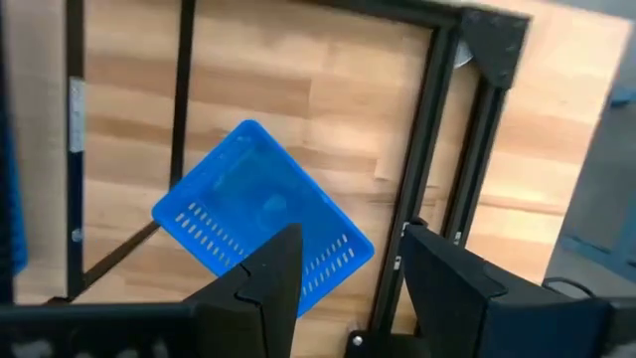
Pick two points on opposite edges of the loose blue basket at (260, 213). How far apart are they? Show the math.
Physical size ≈ 11.5 cm
Opposite edges: (217, 275), (314, 181)
Size in the image = sqrt((314 - 217)^2 + (275 - 181)^2) = 135 px
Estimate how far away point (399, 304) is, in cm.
35.4
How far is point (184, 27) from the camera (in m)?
0.28
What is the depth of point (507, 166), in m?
0.34
